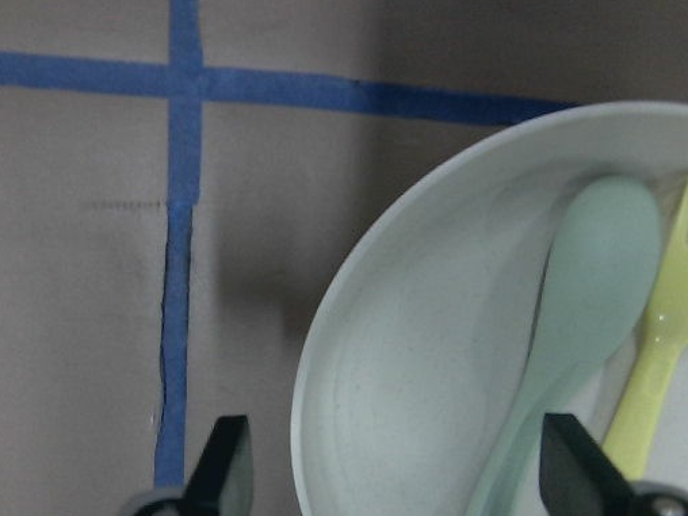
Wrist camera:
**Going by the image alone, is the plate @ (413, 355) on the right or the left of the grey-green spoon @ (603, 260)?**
left

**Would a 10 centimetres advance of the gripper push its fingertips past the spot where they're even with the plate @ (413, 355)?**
Yes.

